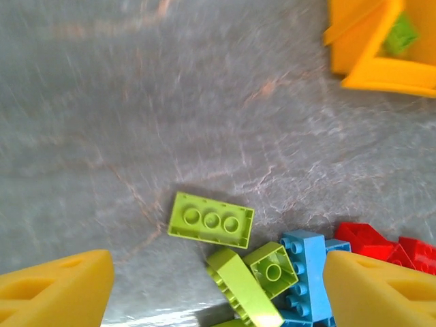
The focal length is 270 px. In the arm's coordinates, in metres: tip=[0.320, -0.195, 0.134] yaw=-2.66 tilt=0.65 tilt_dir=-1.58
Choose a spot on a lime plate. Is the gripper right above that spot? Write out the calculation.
Lime plate: pixel (212, 219)
Going straight down, the gripper lands at: (169, 228)
Error right in the image ≈ 0.034 m
Error up in the image ≈ 0.005 m
Image right, in the arm's axes = (cos(yaw), sin(yaw)) = (cos(-2.66), sin(-2.66)) = (-0.886, -0.463)
Image up, in the arm's axes = (-sin(yaw), cos(yaw)) = (0.463, -0.886)
Move = error right × image right + error up × image up = 0.034 × (-0.886, -0.463) + 0.005 × (0.463, -0.886) = (-0.028, -0.020) m
Goal = tip + move = (0.320, -0.195) + (-0.028, -0.020) = (0.292, -0.215) m
Length of the move = √((-0.028)² + (-0.020)²) = 0.034 m
Lined up (within 0.02 m)? 0.034 ≥ 0.02, so no
